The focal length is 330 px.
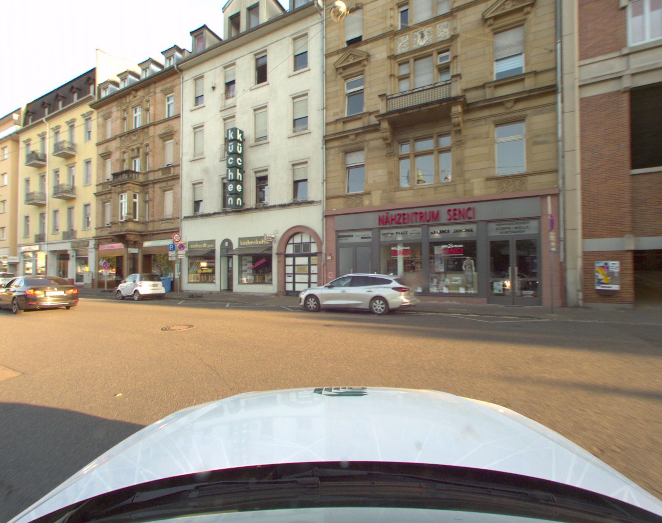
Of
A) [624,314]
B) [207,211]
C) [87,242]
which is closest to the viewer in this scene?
[624,314]

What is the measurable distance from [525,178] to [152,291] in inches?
775

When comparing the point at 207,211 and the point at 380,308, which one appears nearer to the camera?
the point at 380,308

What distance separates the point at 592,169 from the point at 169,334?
50.3ft

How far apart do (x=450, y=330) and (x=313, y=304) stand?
5.92m

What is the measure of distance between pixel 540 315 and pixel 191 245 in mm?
20729

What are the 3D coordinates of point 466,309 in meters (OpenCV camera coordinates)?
(5.14, 1.81, 12.25)

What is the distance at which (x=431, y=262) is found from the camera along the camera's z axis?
17919 millimetres

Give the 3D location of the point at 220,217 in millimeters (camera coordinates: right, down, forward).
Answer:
(-7211, -2851, 21381)

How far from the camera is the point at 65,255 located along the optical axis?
3062cm

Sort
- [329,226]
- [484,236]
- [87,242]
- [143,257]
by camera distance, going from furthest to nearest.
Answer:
[87,242]
[143,257]
[329,226]
[484,236]

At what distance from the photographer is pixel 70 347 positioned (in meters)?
6.84

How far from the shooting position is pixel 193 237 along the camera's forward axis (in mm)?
22623

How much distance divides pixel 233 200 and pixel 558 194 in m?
16.2

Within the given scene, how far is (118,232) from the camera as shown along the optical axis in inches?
980

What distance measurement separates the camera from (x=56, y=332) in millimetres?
8408

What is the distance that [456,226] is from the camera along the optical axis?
14507 millimetres

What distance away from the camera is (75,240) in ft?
98.7

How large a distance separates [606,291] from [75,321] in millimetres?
18038

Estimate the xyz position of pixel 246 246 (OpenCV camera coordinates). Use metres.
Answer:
(-5.27, -0.90, 20.26)

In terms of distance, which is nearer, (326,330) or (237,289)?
(326,330)

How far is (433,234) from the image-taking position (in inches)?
590

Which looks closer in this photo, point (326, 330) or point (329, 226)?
point (326, 330)
